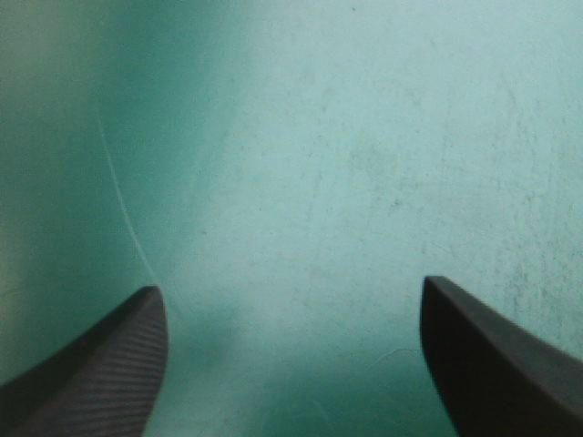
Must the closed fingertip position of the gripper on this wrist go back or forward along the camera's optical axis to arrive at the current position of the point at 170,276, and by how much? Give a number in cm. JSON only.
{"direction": "forward", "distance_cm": 12.4}

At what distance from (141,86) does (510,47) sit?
30.3 cm

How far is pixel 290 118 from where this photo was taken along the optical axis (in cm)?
29.5

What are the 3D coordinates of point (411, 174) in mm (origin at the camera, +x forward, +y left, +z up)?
(316, -86, 15)

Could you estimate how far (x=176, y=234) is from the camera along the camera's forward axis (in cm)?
25.1

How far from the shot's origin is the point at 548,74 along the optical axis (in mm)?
391

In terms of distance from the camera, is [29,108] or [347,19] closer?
[29,108]

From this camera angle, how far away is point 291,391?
0.250 meters

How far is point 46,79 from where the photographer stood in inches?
9.81

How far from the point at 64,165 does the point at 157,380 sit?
6.60 inches

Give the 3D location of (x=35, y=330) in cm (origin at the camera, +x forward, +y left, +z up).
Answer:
(21.8, 12.0, -6.4)

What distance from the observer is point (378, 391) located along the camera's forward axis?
0.267 meters

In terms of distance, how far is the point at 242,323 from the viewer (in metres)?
0.251

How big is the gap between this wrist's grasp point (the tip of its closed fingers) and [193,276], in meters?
0.140

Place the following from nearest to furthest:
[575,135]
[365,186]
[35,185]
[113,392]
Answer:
[113,392] < [35,185] < [365,186] < [575,135]

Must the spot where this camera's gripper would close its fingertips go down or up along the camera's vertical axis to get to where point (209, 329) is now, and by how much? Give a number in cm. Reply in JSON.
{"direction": "down", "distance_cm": 4.1}

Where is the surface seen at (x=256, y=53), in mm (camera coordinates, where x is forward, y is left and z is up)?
(299, 21, 95)

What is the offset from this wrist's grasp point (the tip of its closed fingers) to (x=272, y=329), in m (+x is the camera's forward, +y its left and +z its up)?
(0.136, 0.010, -0.044)

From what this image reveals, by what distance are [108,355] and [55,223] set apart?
0.170 meters

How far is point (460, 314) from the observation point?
0.312ft

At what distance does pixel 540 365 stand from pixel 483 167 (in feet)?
0.946

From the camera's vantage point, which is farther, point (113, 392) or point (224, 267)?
point (224, 267)

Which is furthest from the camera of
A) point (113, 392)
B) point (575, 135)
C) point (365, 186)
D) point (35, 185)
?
point (575, 135)

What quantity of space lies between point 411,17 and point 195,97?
18.9 cm

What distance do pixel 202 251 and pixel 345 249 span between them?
9.0 centimetres

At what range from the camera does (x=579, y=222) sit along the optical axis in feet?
1.175
